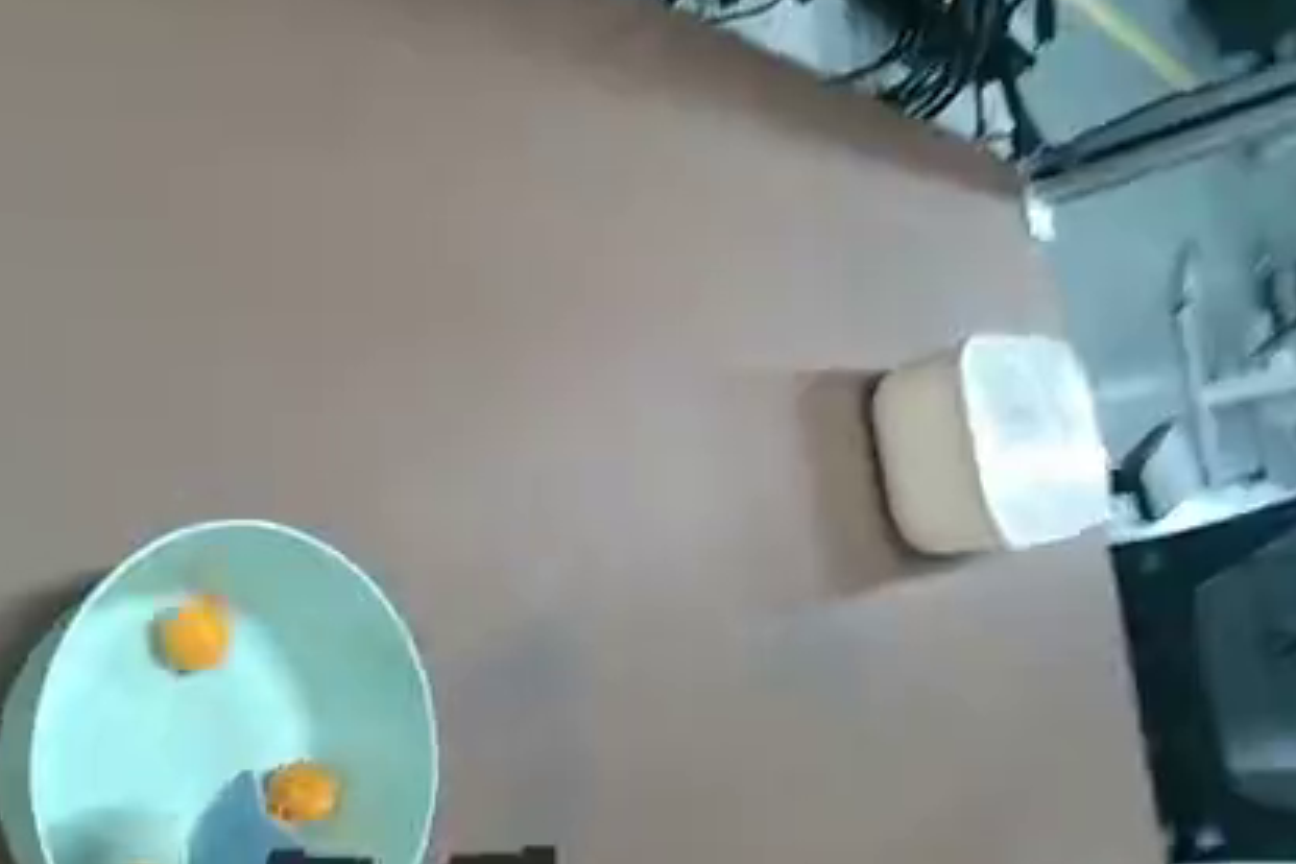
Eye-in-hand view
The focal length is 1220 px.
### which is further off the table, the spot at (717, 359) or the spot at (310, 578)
The spot at (310, 578)

